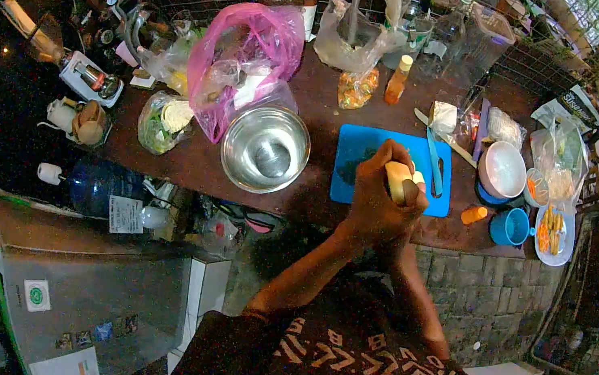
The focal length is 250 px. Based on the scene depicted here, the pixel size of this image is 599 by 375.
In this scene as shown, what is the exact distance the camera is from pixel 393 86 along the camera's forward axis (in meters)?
0.539

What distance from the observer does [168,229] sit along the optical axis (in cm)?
107.0

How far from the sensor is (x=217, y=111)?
0.589 meters

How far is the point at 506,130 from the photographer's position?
0.505 m

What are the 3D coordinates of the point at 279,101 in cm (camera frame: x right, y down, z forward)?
(-5.5, -22.2, 61.7)

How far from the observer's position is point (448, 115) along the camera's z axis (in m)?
0.529

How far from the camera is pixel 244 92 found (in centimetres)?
61.0

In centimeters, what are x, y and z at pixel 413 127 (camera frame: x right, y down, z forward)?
(29.8, -15.6, 59.0)

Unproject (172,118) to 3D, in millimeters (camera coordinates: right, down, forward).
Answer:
(-354, -183, 603)

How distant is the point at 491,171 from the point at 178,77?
2.943 ft

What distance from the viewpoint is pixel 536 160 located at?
50.3cm

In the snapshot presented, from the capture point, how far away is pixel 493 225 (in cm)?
50.2

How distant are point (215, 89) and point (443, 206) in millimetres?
632

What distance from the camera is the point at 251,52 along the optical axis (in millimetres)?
601
